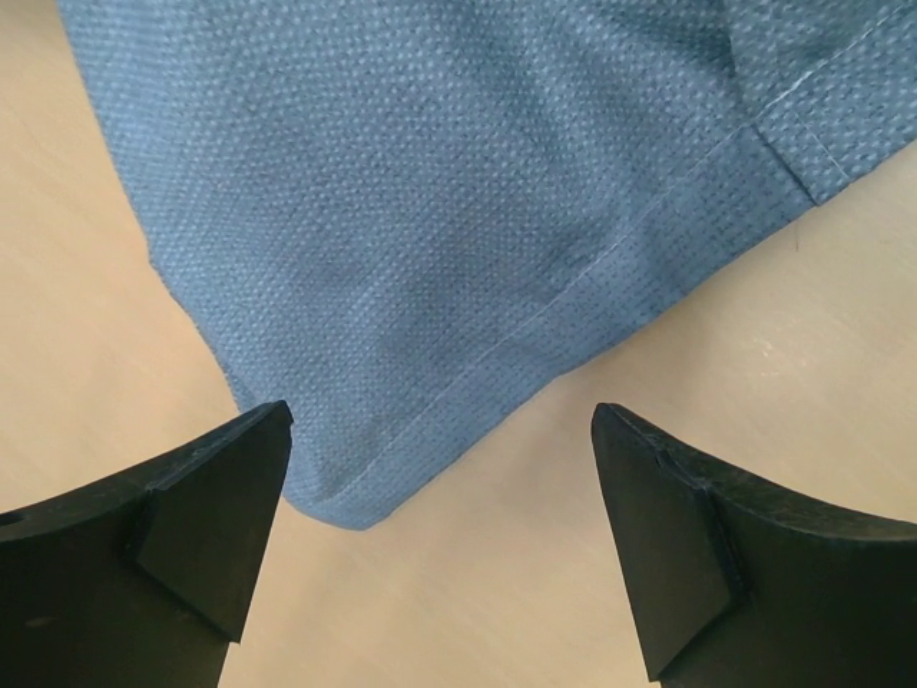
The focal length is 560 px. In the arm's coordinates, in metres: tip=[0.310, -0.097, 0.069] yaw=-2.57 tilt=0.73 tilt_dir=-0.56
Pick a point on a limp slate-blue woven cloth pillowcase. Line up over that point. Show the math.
Limp slate-blue woven cloth pillowcase: pixel (409, 207)
Spot straight below the gripper: (479, 380)
Error right in the picture ≈ -0.012 m
Error up in the picture ≈ 0.054 m
Picture right, in the arm's axes = (cos(yaw), sin(yaw)) = (cos(-2.57), sin(-2.57)) = (-0.841, -0.541)
Picture up, in the arm's axes = (-sin(yaw), cos(yaw)) = (0.541, -0.841)
Move = error right × picture right + error up × picture up = -0.012 × (-0.841, -0.541) + 0.054 × (0.541, -0.841) = (0.039, -0.039) m
Goal = tip + move = (0.310, -0.097) + (0.039, -0.039) = (0.349, -0.136) m
Length of the move = √(0.039² + (-0.039)²) = 0.055 m
Lined up before the move (within 0.02 m)? 0.055 ≥ 0.02, so no
